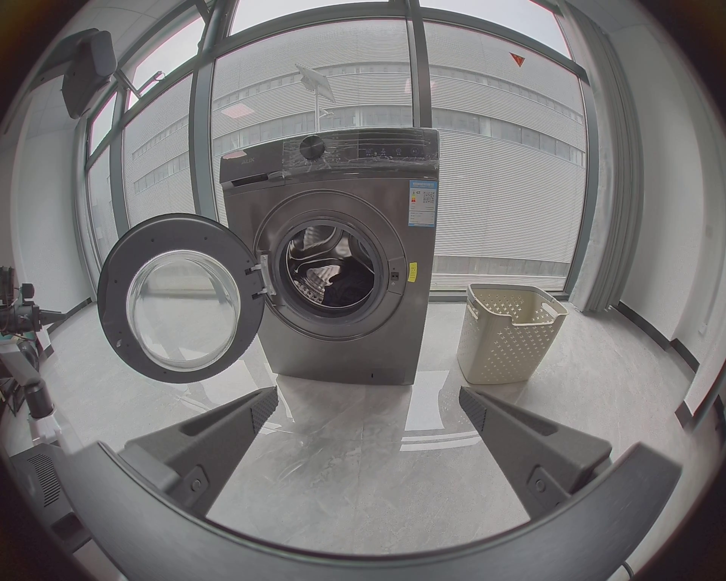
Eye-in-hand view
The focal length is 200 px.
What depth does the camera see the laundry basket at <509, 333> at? About 22 in from the camera.
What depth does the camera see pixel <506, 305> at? About 30 in from the camera.
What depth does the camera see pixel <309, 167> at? About 16 in from the camera.
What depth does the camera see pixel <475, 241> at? About 45 in from the camera.
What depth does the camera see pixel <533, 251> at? About 44 in from the camera.
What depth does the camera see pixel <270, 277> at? About 22 in from the camera.
